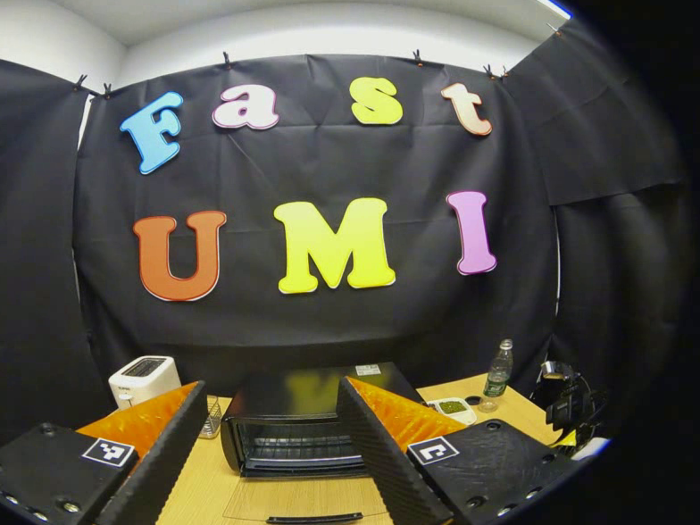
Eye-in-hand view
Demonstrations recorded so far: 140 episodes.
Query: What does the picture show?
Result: A two-fingered gripper faces a wooden table with kitchen appliances and a bottle, in front of a black backdrop with colourful letters.
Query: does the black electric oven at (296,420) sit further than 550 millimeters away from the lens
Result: No.
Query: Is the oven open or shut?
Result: Open
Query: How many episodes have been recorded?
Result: 140 episodes have been recorded so far.
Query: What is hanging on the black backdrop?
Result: Colourful letters
